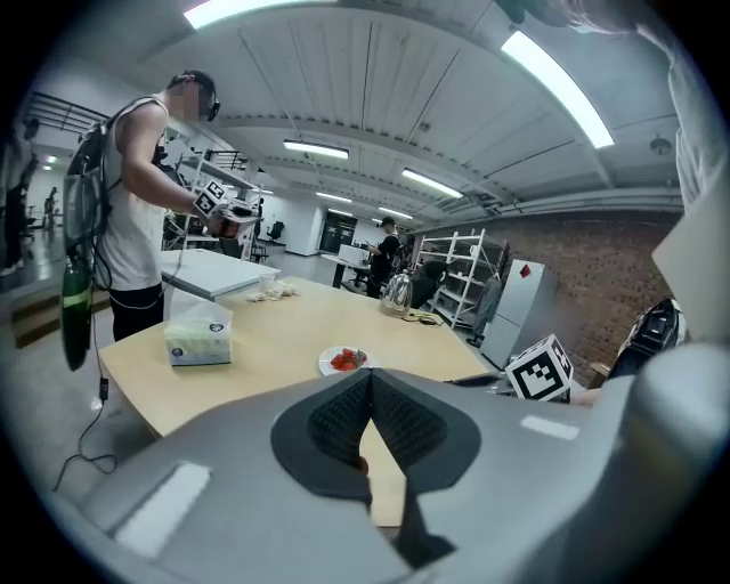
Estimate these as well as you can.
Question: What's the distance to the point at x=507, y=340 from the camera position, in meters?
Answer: I'd estimate 1.881 m.

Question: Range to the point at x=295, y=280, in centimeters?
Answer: Roughly 99.3 cm.

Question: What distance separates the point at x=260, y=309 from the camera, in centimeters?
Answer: Maybe 53.7 cm.

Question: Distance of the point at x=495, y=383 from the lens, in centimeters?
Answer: About 20.6 cm from the camera.

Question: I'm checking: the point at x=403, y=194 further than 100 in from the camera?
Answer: Yes.

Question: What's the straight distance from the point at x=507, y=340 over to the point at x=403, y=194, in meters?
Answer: Somewhere around 3.868 m.

